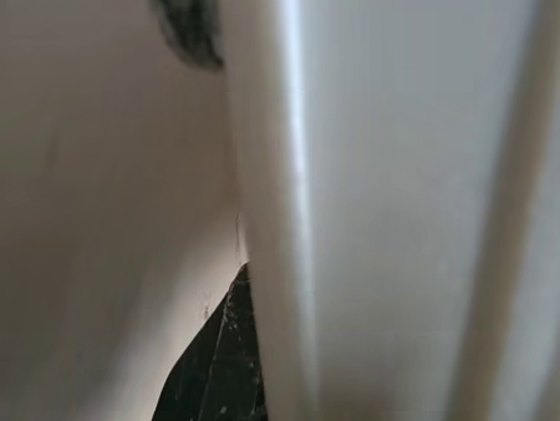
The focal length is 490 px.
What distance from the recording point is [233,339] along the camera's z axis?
69 mm

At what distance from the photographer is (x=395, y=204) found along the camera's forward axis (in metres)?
0.054

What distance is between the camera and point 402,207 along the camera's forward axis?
2.13 inches

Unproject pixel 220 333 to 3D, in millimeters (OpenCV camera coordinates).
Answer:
(-8, 17, 70)

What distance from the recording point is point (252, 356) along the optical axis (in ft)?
0.217

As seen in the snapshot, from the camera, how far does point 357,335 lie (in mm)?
55

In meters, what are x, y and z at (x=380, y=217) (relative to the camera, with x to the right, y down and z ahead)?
(0.011, 0.001, 0.054)

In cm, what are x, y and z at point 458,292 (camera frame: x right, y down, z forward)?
(2.1, 0.9, 5.5)

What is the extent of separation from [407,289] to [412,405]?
14 millimetres

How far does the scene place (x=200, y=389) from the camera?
6.4 centimetres

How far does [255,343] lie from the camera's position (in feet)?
0.222

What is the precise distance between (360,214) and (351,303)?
10 mm

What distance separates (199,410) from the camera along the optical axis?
0.062 m

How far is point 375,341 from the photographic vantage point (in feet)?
0.182
